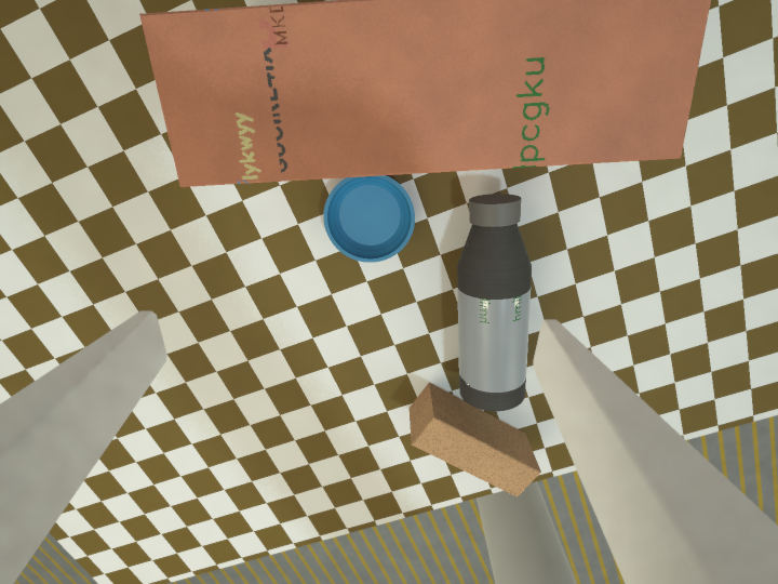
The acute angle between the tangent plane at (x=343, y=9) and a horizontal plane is 0°.
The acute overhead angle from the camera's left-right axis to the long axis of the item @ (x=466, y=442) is 32°.
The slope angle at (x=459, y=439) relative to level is 1°.
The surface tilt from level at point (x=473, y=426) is 90°.
